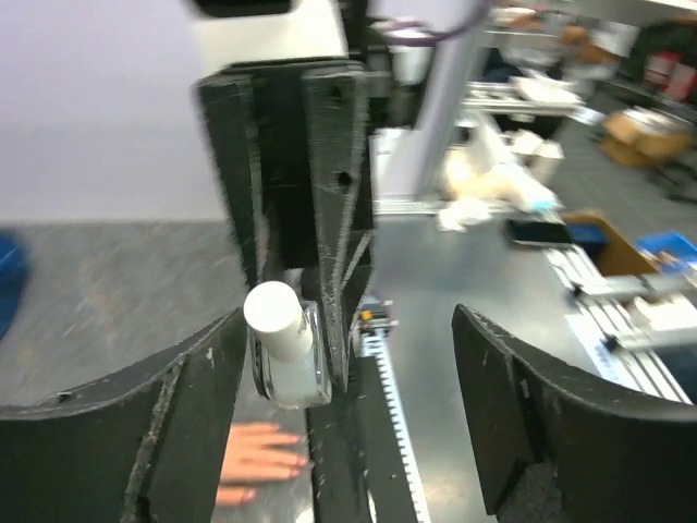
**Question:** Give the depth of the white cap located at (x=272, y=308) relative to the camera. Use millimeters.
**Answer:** Around 122 mm

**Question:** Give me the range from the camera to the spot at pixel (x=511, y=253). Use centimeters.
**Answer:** Around 84.4 cm

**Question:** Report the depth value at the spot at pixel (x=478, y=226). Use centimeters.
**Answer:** Around 88.8 cm

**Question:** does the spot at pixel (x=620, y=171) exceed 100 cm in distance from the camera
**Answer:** Yes

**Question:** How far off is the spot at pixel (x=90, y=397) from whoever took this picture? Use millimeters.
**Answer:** Around 75 mm

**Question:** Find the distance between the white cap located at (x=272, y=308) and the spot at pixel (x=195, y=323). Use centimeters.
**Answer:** Around 56.9 cm

